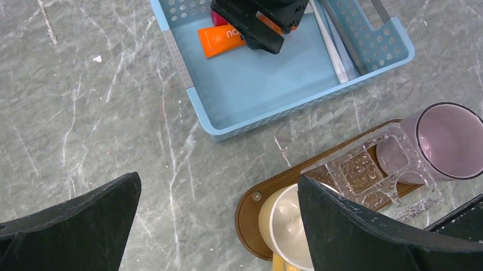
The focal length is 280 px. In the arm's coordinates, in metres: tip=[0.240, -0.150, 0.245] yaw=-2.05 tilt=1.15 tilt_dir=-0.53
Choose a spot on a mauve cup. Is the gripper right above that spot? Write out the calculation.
Mauve cup: at (446, 131)
Spot straight below the gripper: (205, 206)
Error right in the picture ≈ 0.298 m
Error up in the picture ≈ 0.092 m
Picture right, in the arm's axes = (cos(yaw), sin(yaw)) = (cos(-2.05), sin(-2.05)) = (-0.461, -0.887)
Picture up, in the arm's axes = (-sin(yaw), cos(yaw)) = (0.887, -0.461)
Move = error right · picture right + error up · picture up = 0.298 · (-0.461, -0.887) + 0.092 · (0.887, -0.461) = (-0.056, -0.307) m
Target = tip + move = (0.240, -0.150) + (-0.056, -0.307) = (0.184, -0.457) m
Distance to move = √((-0.056)² + (-0.307)²) = 0.312 m
Lined up (within 0.02 m)? 0.312 ≥ 0.02, so no
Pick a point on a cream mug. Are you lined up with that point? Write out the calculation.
Cream mug: at (291, 262)
Spot straight below the gripper: (205, 206)
Error right in the picture ≈ 0.074 m
Error up in the picture ≈ -0.055 m
Picture right, in the arm's axes = (cos(yaw), sin(yaw)) = (cos(-2.05), sin(-2.05)) = (-0.461, -0.887)
Picture up, in the arm's axes = (-sin(yaw), cos(yaw)) = (0.887, -0.461)
Move = error right · picture right + error up · picture up = 0.074 · (-0.461, -0.887) + (-0.055) · (0.887, -0.461) = (-0.083, -0.040) m
Target = tip + move = (0.240, -0.150) + (-0.083, -0.040) = (0.157, -0.190) m
Distance to move = √((-0.083)² + (-0.040)²) = 0.092 m
Lined up (within 0.02 m)? 0.092 ≥ 0.02, so no
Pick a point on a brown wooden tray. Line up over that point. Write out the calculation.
Brown wooden tray: at (247, 211)
Spot straight below the gripper: (205, 206)
Error right in the picture ≈ 0.052 m
Error up in the picture ≈ -0.007 m
Picture right, in the arm's axes = (cos(yaw), sin(yaw)) = (cos(-2.05), sin(-2.05)) = (-0.461, -0.887)
Picture up, in the arm's axes = (-sin(yaw), cos(yaw)) = (0.887, -0.461)
Move = error right · picture right + error up · picture up = 0.052 · (-0.461, -0.887) + (-0.007) · (0.887, -0.461) = (-0.030, -0.043) m
Target = tip + move = (0.240, -0.150) + (-0.030, -0.043) = (0.210, -0.193) m
Distance to move = √((-0.030)² + (-0.043)²) = 0.052 m
Lined up already (within 0.02 m)? 0.052 ≥ 0.02, so no
